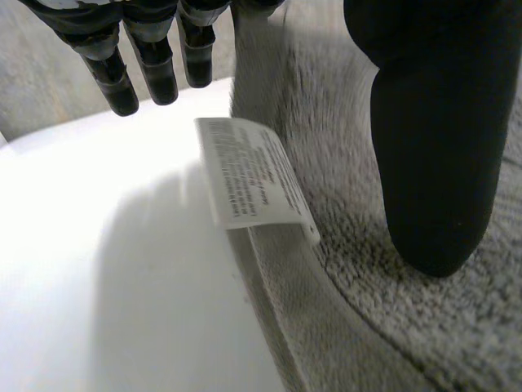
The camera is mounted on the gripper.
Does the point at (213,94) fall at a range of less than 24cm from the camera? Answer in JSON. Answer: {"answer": false}
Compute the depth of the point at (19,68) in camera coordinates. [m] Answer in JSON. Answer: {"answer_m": 0.463}
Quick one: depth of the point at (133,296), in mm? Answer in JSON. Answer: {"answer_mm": 243}
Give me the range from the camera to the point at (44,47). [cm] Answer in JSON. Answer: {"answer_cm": 45.9}
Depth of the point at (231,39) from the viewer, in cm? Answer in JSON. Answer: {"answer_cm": 52.4}
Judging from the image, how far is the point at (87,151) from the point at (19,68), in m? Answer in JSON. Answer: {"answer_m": 0.196}
